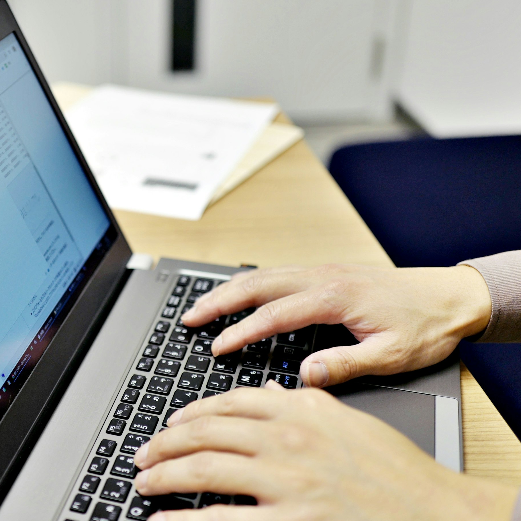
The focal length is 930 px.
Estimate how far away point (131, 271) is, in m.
0.63
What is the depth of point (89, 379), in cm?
52.1
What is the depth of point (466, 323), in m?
0.54
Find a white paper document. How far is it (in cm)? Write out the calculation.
Location: (166, 146)
Edge pixels: (77, 140), (254, 144)
Apparent size = sqrt((254 - 77)^2 + (144 - 140)^2) = 177 px
Real size ≈ 16.1 cm
Depth = focal length * real size / apparent size = 930 * 16.1 / 177 = 84.6 cm
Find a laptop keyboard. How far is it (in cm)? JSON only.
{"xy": [146, 414], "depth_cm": 49.2}
